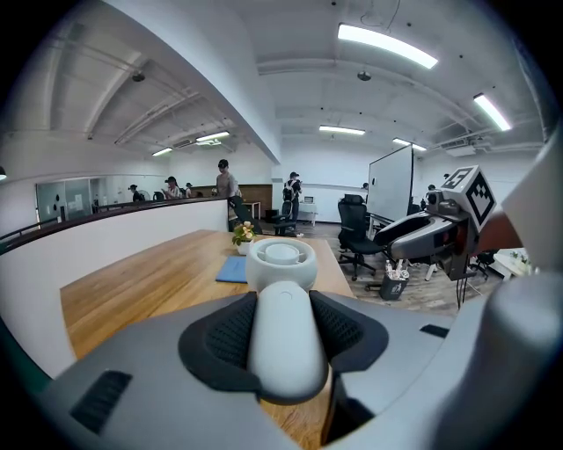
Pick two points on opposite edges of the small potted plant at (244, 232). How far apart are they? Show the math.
Actual span ≈ 13.9 cm
Edges: (237, 248), (249, 221)
Span in pixels = √((249 - 237)² + (248 - 221)²) = 30 px
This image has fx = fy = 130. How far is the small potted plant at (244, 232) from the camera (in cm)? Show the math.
Depth = focal length · actual span / span in pixels = 130 · 13.9 / 30 = 60.2 cm
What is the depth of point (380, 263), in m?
1.992
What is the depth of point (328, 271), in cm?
50.7
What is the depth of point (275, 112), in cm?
307.5
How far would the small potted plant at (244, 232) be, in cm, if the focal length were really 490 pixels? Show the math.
Depth = focal length · actual span / span in pixels = 490 · 13.9 / 30 = 227.0 cm
